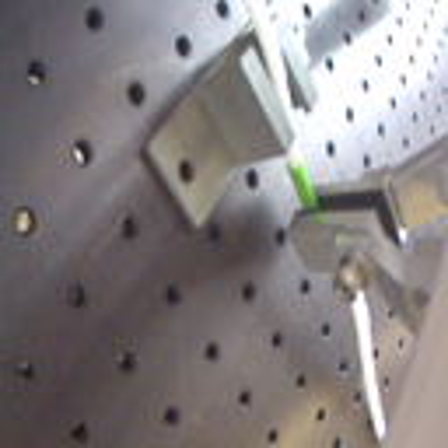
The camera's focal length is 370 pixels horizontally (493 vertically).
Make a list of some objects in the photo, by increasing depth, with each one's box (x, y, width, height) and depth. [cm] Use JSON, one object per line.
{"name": "metal bracket", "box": [147, 49, 147, 179], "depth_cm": 13.0}
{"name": "metal bracket", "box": [276, 24, 42, 88], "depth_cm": 13.1}

